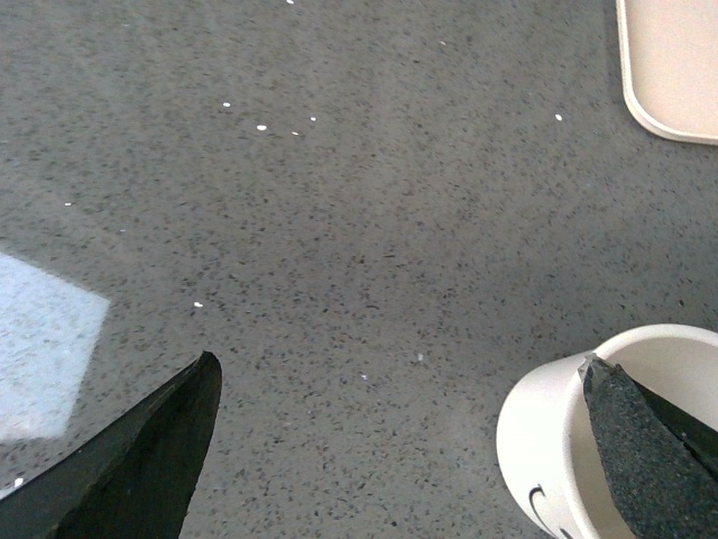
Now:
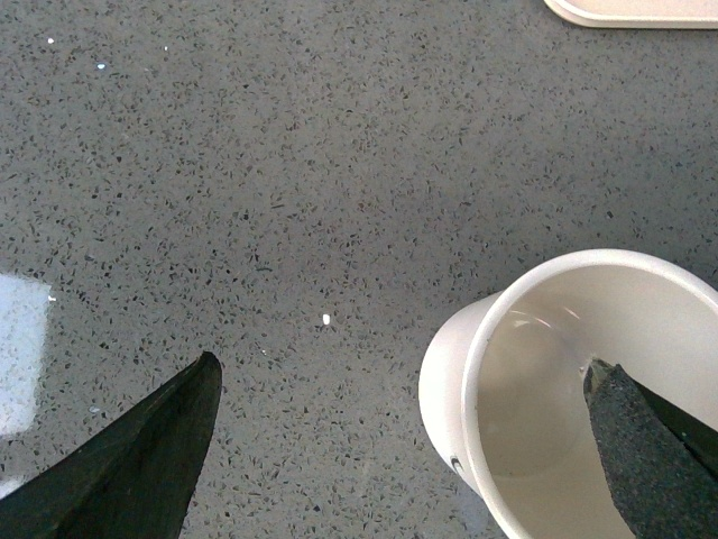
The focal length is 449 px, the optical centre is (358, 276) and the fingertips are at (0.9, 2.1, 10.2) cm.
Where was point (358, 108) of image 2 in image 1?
[464, 184]
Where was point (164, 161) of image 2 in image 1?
[301, 206]
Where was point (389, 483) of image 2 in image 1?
[461, 513]
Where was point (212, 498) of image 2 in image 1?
[305, 496]
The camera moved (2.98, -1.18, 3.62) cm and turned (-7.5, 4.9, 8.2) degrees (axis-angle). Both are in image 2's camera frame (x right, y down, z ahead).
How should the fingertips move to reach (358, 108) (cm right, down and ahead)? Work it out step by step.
Match in image 1: (464, 184)
Lens distortion: small
With the camera's turn undone = (464, 184) rotated by (7.5, -4.9, -8.2) degrees = (409, 111)
Parallax in x = 409 - 358 = 51 px
Pixels from centre = 409 - 358 = 51 px
Depth = (focal length * move right - pixels from centre * move ahead) / parallax = (449 * 2.98 - 51 * 3.62) / 51 = (1338.02 - 184.62) / 51 = 1153.4 / 51 = 22.6 cm
Right of the camera = (x - centre x) * depth / focal length = (358 - 358) * 22.6 / 449 = 0.0 cm
Down from the camera = (y - centre y) * depth / focal length = (108 - 276) * 22.6 / 449 = -8.5 cm
Offset = (right, down, depth) - fingertips = (0.0, -8.5, 22.6) - (0.9, 2.1, 10.2) = (-0.9, -10.6, 12.4) cm
Would closing now pinch that exact spot? no
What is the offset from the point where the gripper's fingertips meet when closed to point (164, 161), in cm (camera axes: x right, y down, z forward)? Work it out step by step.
Match in image 1: (301, 206)
Lens distortion: small
With the camera's turn undone = (301, 206) rotated by (7.5, -4.9, -8.2) degrees = (245, 155)
Parallax in x = 245 - 164 = 81 px
Pixels from centre = 245 - 358 = -113 px
Depth = (focal length * move right - pixels from centre * move ahead) / parallax = (449 * 2.98 - (-113) * 3.62) / 81 = (1338.02 - (-409.06)) / 81 = 1747.08 / 81 = 21.6 cm
Right of the camera = (x - centre x) * depth / focal length = (164 - 358) * 21.6 / 449 = -9.3 cm
Down from the camera = (y - centre y) * depth / focal length = (161 - 276) * 21.6 / 449 = -5.5 cm
Offset = (right, down, depth) - fingertips = (-9.3, -5.5, 21.6) - (0.9, 2.1, 10.2) = (-10.2, -7.6, 11.4) cm
Would closing now pinch that exact spot? no
